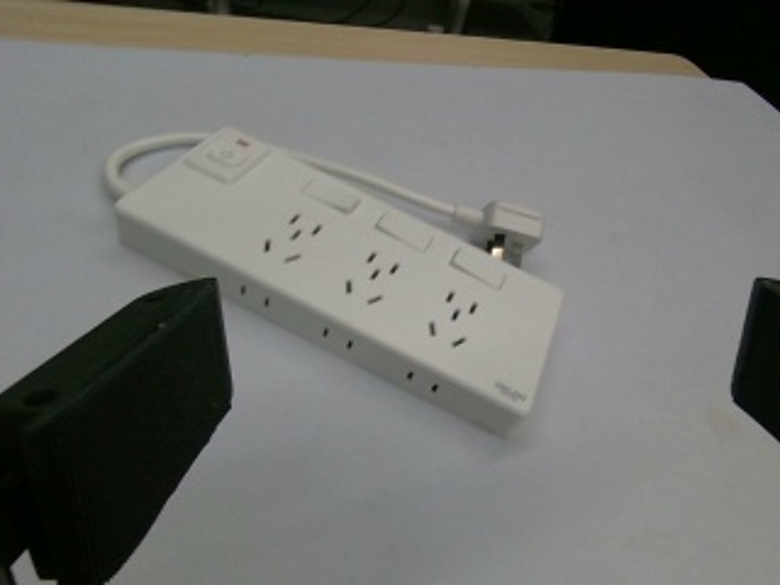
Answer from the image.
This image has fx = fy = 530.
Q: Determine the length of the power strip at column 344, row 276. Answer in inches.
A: 8
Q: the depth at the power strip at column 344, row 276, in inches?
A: 10
